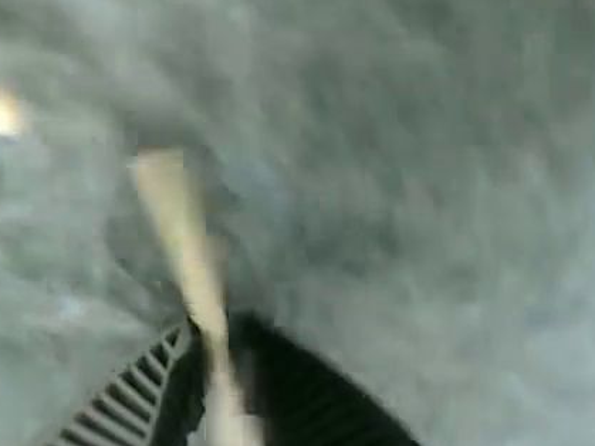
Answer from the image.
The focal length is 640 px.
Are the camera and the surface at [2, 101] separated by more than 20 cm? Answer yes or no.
No
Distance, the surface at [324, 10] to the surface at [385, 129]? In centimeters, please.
1.7
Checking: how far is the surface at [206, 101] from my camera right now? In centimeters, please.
8.7
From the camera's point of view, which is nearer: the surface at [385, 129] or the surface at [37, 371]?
surface at [385, 129]
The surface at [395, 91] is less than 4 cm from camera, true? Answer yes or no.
No
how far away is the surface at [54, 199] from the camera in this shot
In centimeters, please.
9.6
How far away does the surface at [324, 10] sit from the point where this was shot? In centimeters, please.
8.2
